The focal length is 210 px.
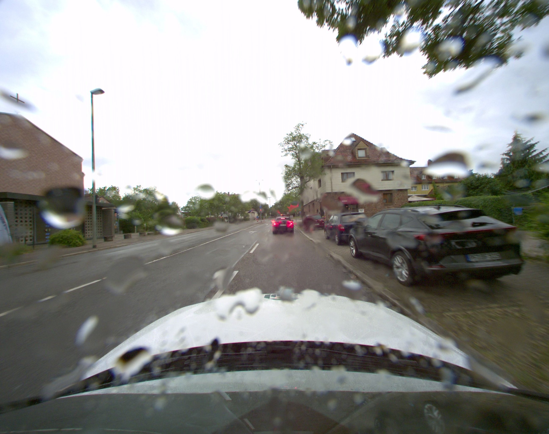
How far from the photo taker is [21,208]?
16464 millimetres

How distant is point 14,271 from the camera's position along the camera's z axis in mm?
7167

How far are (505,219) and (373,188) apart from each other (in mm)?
21530

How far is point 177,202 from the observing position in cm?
6068

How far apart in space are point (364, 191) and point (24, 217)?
3130 cm

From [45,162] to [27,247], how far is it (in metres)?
15.6

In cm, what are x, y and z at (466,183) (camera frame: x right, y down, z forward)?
(1925, -323, 2104)

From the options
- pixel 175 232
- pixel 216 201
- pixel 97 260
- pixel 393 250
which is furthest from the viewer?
pixel 216 201

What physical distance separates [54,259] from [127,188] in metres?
69.2

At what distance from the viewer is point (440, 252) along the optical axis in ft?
11.3

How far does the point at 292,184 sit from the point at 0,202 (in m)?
22.6

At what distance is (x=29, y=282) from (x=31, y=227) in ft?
60.3

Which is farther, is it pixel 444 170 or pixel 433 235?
pixel 444 170

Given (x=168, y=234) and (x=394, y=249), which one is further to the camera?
(x=168, y=234)

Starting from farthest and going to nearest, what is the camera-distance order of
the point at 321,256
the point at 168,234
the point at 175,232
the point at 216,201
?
the point at 216,201, the point at 175,232, the point at 168,234, the point at 321,256

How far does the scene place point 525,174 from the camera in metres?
21.4

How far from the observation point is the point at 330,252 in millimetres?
7857

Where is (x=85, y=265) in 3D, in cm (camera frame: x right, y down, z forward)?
(-682, 175, 728)

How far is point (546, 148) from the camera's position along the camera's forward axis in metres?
21.8

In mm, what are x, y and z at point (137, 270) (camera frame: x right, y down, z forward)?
(-4102, 1582, 5994)

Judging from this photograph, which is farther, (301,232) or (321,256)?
(301,232)

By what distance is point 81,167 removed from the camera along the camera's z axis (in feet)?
84.2

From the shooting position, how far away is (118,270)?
19.2 ft
